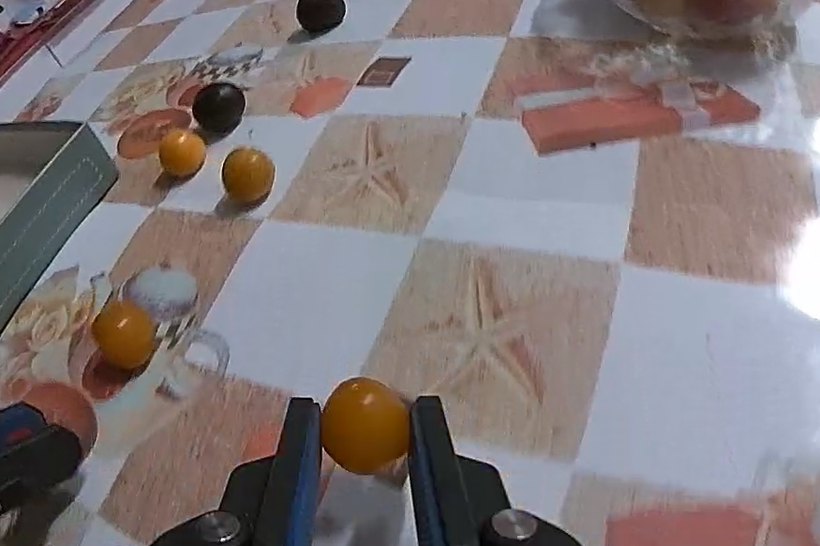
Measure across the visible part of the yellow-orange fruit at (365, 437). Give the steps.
Actual size ≈ 2.1 cm
Edge pixels: (365, 377), (365, 475)
Size in the image = 475 - 377 = 98 px
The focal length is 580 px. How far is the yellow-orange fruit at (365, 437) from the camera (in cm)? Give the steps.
Distance from the camera = focal length × actual size / size in the image = 580 × 2.1 / 98 = 12.4 cm
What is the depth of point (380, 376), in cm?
16.1
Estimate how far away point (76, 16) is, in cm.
172.8
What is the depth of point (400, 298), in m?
0.175
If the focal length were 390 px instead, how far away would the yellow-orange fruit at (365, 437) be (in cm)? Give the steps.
Distance from the camera = focal length × actual size / size in the image = 390 × 2.1 / 98 = 8.4 cm
